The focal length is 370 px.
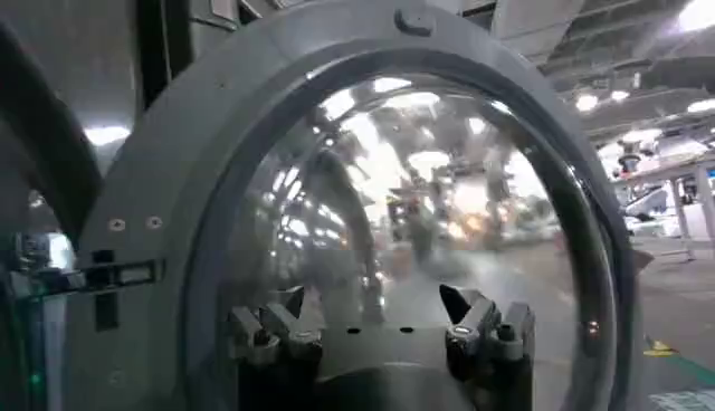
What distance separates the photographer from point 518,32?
5588mm
